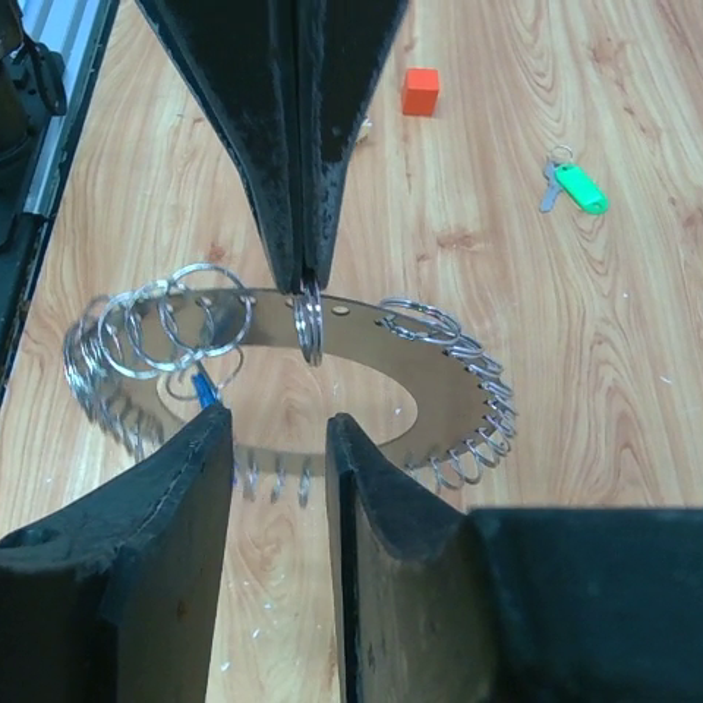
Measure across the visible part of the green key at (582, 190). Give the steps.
Real size ≈ 4.9 cm
Endpoints: (558, 166), (604, 211)
Size in pixels = √((604 − 558)² + (211 − 166)²) = 64 px
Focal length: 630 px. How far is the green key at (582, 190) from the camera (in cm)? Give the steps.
Depth = focal length × real size / size in pixels = 630 × 4.9 / 64 = 48.2 cm
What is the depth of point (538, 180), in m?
0.474
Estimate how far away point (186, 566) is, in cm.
9.9
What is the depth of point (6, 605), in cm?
4.6
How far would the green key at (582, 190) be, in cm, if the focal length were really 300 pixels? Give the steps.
Depth = focal length × real size / size in pixels = 300 × 4.9 / 64 = 23.0 cm
